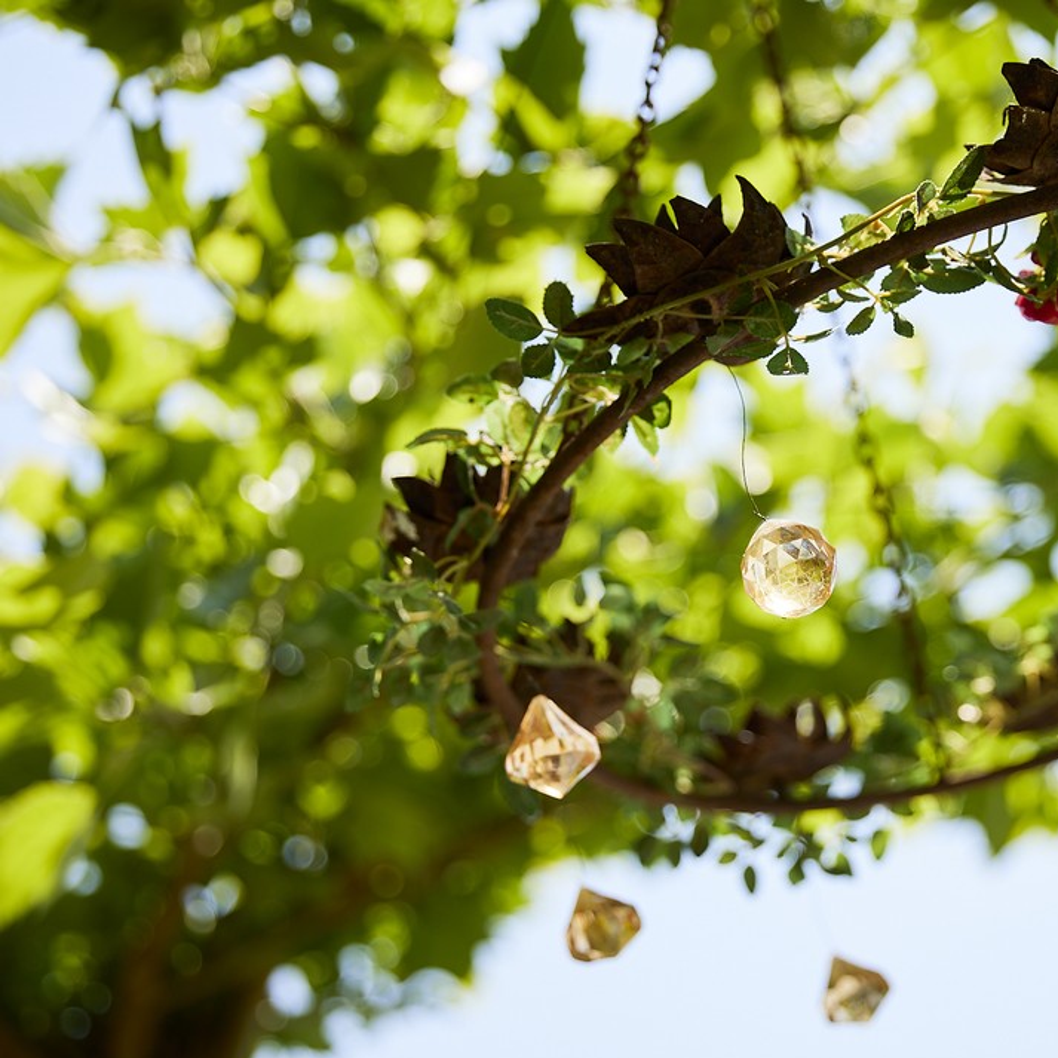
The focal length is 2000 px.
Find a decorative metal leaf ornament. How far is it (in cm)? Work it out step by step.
Pixel: (683, 266)
Opposite edges: (564, 328), (781, 215)
Size in the image = √((781 - 564)² + (328 - 215)²) = 245 px
True size ≈ 8.3 cm
Distance = focal length × true size / size in the image = 2000 × 8.3 / 245 = 67.8 cm
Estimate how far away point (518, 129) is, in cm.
108.3
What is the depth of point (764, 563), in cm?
71.1
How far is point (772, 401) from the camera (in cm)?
135.1
